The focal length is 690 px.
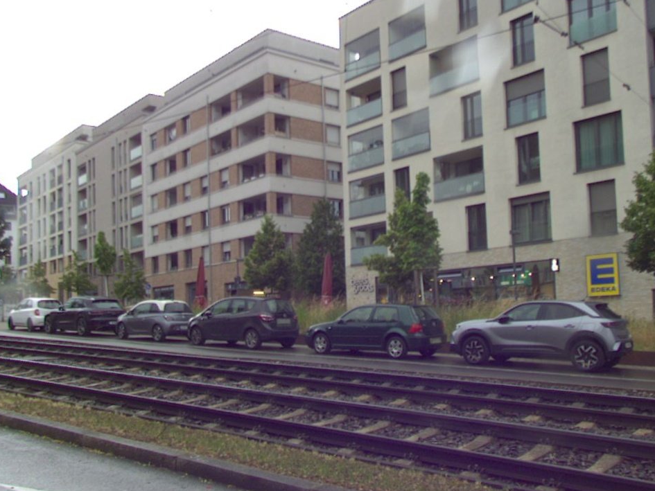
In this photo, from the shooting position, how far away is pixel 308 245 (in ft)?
159

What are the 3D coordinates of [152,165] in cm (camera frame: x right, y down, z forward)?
(-1669, -741, 6558)

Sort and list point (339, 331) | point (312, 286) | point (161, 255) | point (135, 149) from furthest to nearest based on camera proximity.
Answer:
point (135, 149), point (161, 255), point (312, 286), point (339, 331)

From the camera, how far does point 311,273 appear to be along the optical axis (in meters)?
46.3

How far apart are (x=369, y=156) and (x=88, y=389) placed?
106 ft

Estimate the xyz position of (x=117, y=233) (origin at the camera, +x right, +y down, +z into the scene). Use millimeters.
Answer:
(-21887, -1231, 71322)

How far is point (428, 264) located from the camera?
22.0 metres

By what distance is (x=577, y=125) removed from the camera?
32.1 meters

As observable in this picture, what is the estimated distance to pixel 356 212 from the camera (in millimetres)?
42849

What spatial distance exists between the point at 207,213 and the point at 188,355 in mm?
39309

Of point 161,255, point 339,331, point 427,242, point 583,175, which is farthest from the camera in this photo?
point 161,255

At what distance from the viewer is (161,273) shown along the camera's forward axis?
63335mm

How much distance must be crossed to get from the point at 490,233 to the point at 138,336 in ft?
60.9

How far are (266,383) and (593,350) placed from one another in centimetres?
743

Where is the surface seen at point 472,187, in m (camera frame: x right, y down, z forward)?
(7.47, -2.90, 36.19)

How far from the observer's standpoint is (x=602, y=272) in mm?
30314

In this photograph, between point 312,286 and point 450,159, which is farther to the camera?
point 312,286

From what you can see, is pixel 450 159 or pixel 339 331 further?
pixel 450 159

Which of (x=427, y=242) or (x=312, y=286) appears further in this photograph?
(x=312, y=286)

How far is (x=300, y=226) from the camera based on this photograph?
51.8m

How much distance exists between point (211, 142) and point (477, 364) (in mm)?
44463

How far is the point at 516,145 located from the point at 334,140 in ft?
74.6

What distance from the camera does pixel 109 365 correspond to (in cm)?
1476
